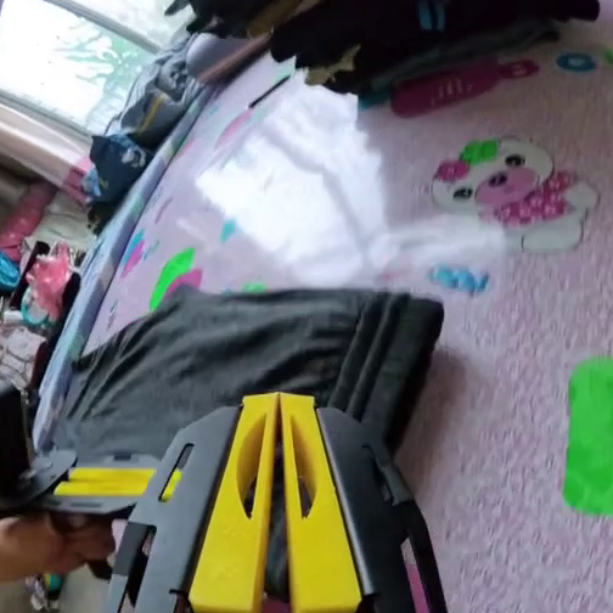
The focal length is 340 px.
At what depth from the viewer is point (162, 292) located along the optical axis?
71.7 cm

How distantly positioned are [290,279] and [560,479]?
339mm

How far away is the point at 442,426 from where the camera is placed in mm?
219

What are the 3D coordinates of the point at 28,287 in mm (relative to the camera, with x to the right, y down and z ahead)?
(-1898, -255, 1930)

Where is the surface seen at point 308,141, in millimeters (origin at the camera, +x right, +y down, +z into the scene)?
(8, -287, 579)

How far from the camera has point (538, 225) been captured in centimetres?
24.6

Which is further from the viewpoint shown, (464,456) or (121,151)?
(121,151)

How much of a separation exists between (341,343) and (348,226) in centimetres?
17.6

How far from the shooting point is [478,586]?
0.145 metres

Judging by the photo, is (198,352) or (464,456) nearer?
(464,456)

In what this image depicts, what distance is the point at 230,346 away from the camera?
15.42 inches

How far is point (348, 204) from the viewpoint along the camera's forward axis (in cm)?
41.6

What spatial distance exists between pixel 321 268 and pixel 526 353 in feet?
0.769

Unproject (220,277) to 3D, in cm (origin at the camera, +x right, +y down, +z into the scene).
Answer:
(-13.6, -4.9, 54.8)

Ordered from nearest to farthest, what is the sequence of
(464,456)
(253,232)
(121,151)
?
(464,456) < (253,232) < (121,151)

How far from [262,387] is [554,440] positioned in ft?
0.772

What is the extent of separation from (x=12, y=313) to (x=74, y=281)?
0.935 metres

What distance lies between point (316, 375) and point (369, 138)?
35.8cm

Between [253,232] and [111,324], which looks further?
[111,324]

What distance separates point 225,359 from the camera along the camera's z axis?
0.392 meters

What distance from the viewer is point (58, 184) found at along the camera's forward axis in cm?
251.5

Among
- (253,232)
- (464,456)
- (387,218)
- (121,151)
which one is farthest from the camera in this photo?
(121,151)

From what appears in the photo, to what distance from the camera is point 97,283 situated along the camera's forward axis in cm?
117.7
